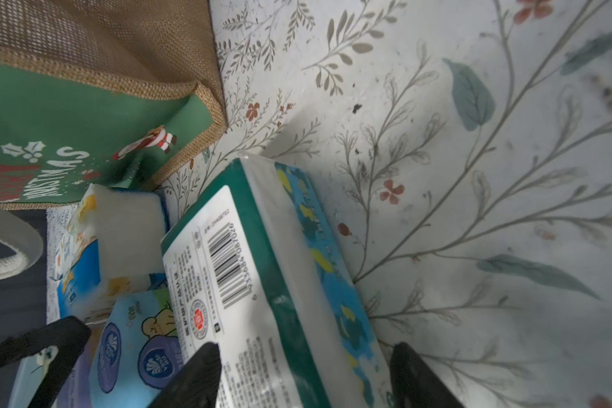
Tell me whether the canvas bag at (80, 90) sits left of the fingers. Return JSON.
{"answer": true}

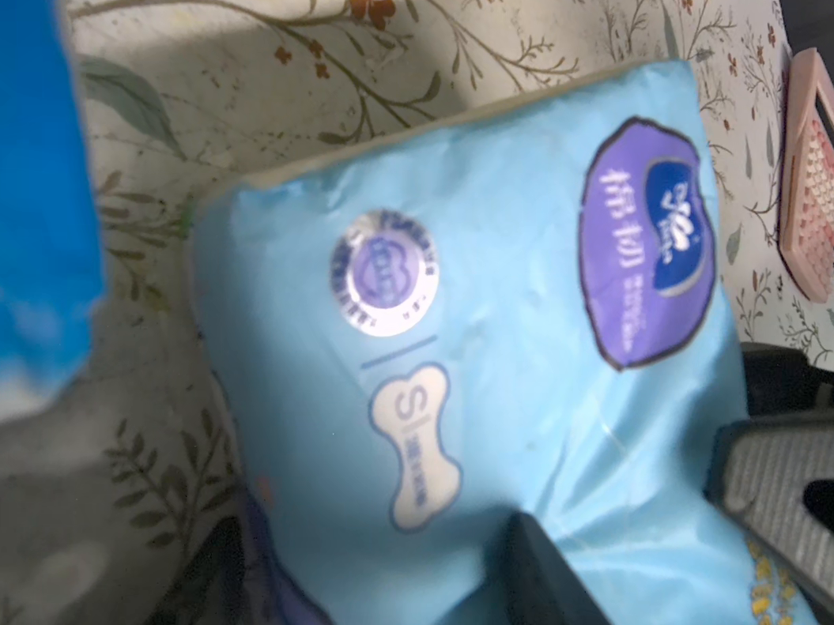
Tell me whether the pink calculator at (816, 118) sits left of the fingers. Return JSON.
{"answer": false}

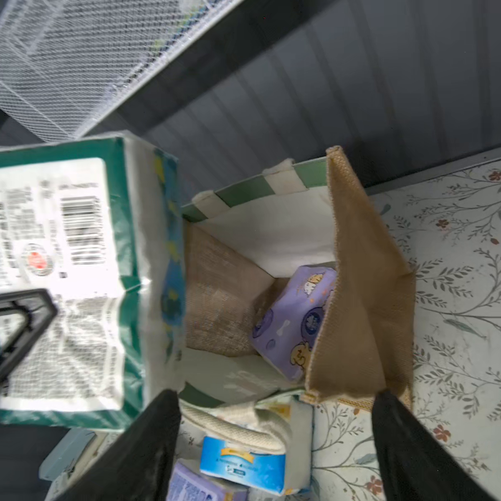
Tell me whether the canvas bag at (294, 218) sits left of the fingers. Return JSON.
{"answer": false}

